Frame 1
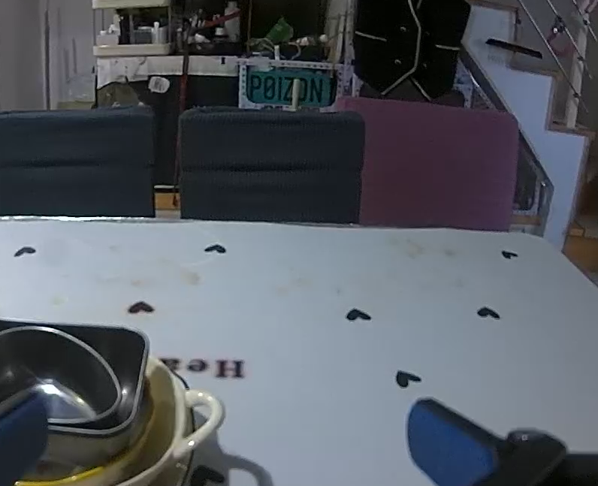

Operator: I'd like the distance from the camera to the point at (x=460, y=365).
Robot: 538mm
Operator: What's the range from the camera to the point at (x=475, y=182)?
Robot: 2123mm
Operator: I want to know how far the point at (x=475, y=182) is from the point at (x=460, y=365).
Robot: 1713mm
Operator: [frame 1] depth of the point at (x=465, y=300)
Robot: 659mm
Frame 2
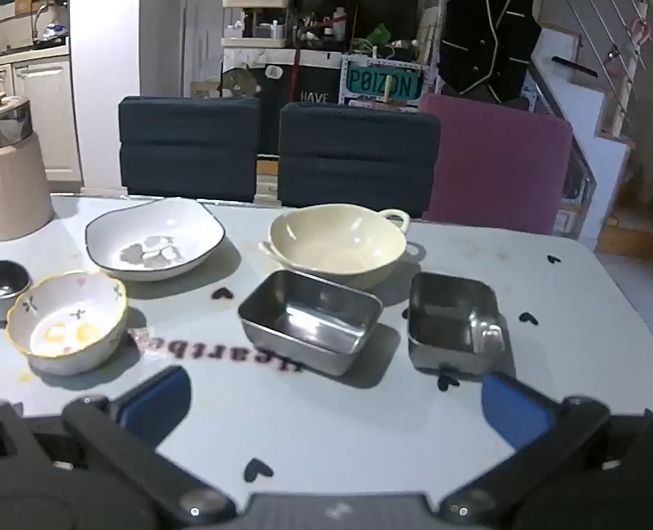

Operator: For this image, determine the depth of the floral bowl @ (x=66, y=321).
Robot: 461mm
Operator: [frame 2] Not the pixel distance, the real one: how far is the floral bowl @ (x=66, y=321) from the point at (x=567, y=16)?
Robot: 2302mm
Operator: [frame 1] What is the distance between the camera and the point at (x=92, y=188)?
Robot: 1112mm
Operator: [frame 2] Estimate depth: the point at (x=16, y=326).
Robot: 415mm
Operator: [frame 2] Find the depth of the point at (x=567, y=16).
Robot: 1696mm
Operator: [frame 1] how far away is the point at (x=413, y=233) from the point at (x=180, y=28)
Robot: 1735mm
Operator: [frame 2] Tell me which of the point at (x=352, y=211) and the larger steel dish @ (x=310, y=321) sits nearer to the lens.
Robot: the larger steel dish @ (x=310, y=321)
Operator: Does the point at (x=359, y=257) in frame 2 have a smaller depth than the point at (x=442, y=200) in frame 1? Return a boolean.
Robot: true
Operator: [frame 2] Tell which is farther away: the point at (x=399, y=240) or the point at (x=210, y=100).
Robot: the point at (x=210, y=100)
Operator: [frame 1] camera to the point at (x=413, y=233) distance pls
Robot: 837mm
